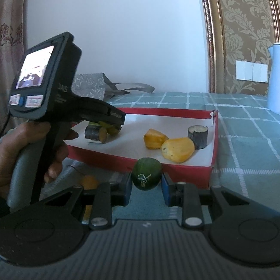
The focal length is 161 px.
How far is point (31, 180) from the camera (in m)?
0.126
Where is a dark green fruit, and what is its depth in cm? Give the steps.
Pixel: (147, 174)
Endpoints: (140, 189), (153, 158)
Span in the image = √((153 − 140)² + (189 − 158)²) = 34 px
True span ≈ 2.9 cm
Depth = focal length × true span ÷ span in the image = 161 × 2.9 ÷ 34 = 13.7 cm
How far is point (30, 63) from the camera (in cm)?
12.2
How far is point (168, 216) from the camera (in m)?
0.155
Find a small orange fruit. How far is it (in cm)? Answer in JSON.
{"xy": [90, 181], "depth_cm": 19.0}
